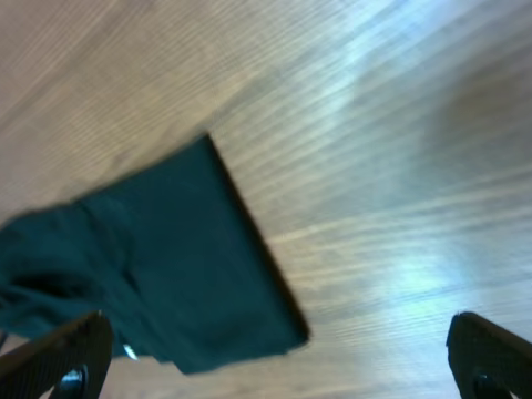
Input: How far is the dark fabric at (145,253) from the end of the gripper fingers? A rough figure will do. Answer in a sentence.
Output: The gap from the gripper tips to the dark fabric at (145,253) is around 31 centimeters.
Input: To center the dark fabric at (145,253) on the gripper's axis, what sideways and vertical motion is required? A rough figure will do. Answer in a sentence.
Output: The alignment correction needed for the dark fabric at (145,253) in gripper coordinates is 14 centimeters to the left and 13 centimeters down.
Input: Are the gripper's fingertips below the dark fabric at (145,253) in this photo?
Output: Yes.
